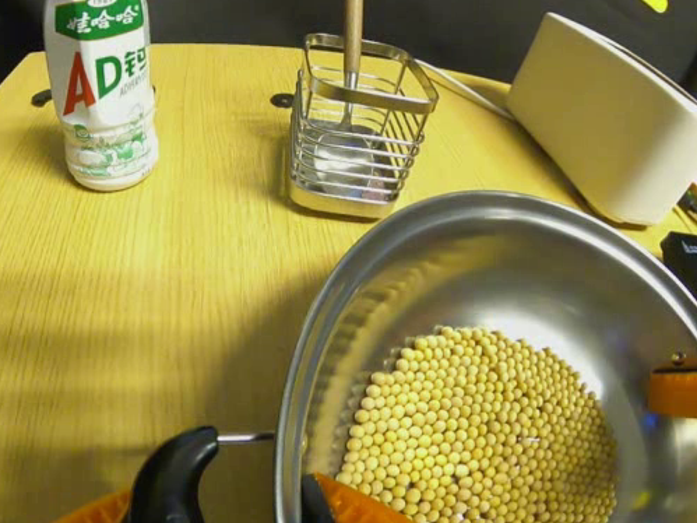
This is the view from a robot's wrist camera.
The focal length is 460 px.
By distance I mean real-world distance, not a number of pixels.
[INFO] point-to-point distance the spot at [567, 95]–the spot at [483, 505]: 42.8 centimetres
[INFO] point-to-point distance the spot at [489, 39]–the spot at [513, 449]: 70.0 centimetres
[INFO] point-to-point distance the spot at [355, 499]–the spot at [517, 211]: 17.5 centimetres
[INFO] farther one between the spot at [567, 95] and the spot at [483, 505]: the spot at [567, 95]
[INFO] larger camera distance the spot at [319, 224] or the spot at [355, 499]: the spot at [319, 224]
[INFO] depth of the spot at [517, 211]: 22.5 centimetres
